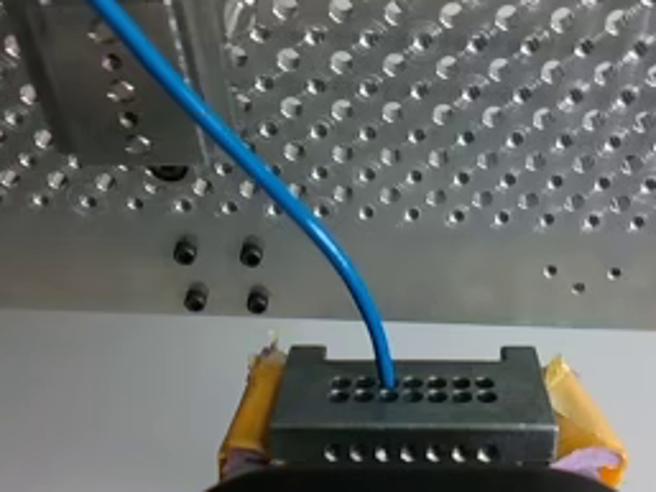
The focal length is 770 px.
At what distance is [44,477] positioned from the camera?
1.586ft

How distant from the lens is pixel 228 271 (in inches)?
14.58

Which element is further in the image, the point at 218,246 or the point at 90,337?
the point at 90,337

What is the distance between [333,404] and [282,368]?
0.017 m

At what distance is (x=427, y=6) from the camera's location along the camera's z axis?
0.917 ft

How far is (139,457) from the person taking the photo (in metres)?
0.471

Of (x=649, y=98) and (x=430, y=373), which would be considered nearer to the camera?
(x=430, y=373)

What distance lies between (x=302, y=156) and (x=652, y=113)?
143 mm

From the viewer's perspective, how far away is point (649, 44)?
28.0cm

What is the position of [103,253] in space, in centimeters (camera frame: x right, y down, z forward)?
(-10.3, 0.4, 36.9)

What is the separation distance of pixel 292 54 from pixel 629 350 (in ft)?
1.043

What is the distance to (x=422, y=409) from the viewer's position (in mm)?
111

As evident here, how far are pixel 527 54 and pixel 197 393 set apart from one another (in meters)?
0.270

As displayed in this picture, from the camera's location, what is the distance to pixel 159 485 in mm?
477

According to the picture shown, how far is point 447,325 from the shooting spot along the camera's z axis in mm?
385

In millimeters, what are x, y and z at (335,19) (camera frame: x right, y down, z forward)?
(3, -83, 286)

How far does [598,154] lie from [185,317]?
0.780 ft

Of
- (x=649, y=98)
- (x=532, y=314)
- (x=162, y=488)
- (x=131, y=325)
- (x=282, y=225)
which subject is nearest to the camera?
(x=649, y=98)

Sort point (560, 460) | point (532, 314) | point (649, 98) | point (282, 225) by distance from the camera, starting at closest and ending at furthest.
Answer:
point (560, 460)
point (649, 98)
point (282, 225)
point (532, 314)

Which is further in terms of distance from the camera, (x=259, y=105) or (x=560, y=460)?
(x=259, y=105)

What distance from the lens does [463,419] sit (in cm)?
10.8

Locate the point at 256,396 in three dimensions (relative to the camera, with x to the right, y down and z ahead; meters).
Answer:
(-0.011, 0.024, 0.124)
